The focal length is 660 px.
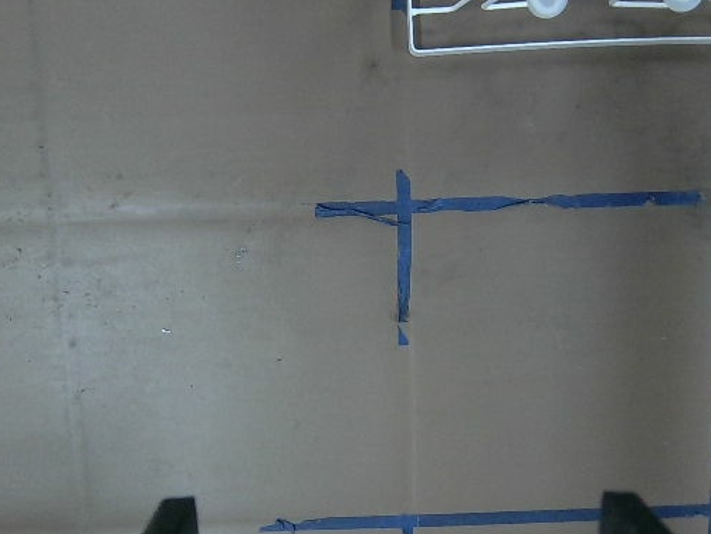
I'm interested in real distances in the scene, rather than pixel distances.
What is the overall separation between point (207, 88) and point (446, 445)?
1.025ft

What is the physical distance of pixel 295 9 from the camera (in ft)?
1.49

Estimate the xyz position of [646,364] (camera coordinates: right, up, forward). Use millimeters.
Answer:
(216, -72, 494)

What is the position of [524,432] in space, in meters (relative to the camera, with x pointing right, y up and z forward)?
(0.127, -0.125, 0.499)

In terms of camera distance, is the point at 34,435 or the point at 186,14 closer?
the point at 186,14

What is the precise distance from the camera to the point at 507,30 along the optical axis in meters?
0.46

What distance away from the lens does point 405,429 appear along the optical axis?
19.52 inches

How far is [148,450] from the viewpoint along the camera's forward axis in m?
0.49

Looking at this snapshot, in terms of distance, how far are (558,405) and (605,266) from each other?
10.9 cm

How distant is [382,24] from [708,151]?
249mm

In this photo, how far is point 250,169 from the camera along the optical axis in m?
0.47

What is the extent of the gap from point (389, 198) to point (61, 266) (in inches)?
9.49

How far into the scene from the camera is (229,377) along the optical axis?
487 millimetres

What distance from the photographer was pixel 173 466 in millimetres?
496

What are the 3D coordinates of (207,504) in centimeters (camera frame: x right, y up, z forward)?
(-11.2, -18.1, 50.0)

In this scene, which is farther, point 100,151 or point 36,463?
point 36,463

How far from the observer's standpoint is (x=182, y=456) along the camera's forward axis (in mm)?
495

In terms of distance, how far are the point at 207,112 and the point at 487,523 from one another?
1.214 ft

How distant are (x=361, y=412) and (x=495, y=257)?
15.2 cm

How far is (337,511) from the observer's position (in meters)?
0.50
